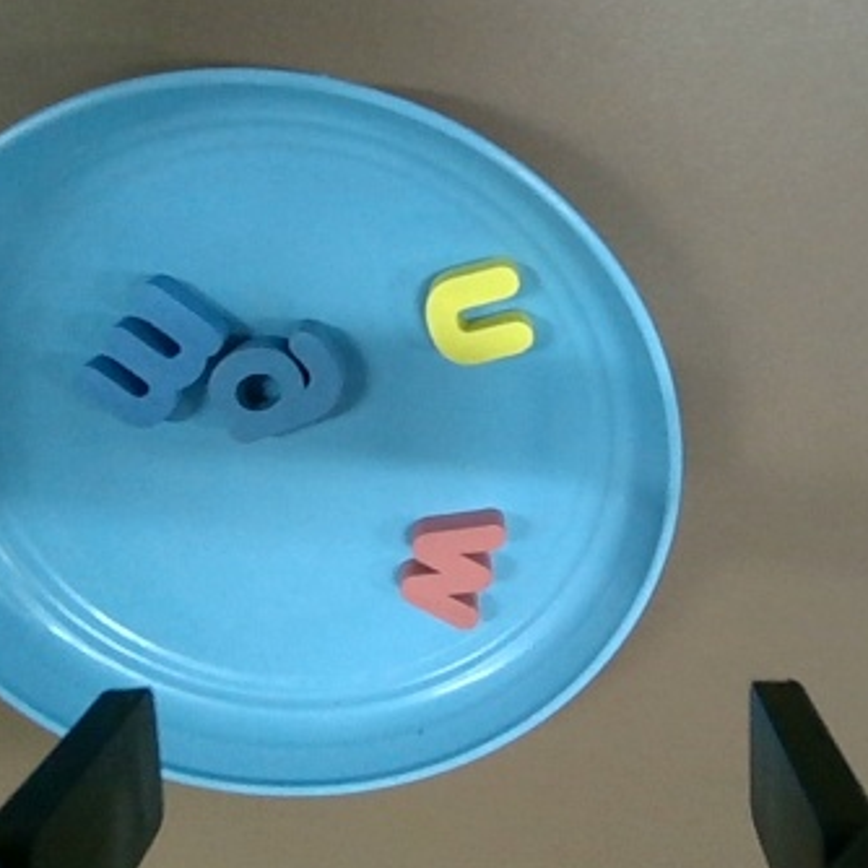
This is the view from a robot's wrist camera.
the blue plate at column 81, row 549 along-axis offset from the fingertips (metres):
0.107
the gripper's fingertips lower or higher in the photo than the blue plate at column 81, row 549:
lower
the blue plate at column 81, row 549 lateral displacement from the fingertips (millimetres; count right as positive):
-107
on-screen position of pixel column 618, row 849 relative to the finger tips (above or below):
below
